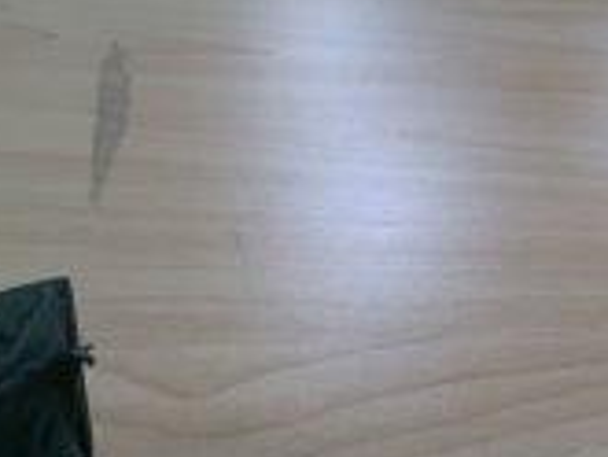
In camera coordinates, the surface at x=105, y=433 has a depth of 152mm.
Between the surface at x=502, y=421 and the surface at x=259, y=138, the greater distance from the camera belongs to the surface at x=259, y=138.
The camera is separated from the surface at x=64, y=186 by 213mm.
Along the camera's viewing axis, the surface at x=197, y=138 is 240mm out.
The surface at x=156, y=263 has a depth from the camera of 193mm.
